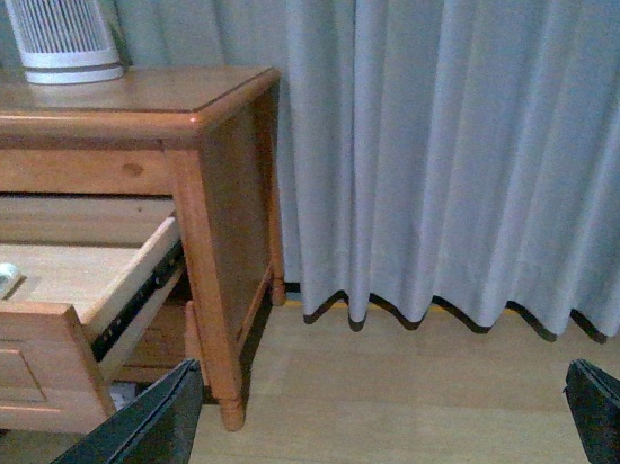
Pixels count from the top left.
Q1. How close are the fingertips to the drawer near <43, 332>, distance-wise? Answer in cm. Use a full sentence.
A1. The distance separating the drawer near <43, 332> from the fingertips is 32.2 cm.

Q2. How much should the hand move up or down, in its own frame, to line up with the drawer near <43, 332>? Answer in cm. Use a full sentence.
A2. The TCP, moving up or down in the gripper's own frame to center on the drawer near <43, 332>, needs to go 13.0 cm down.

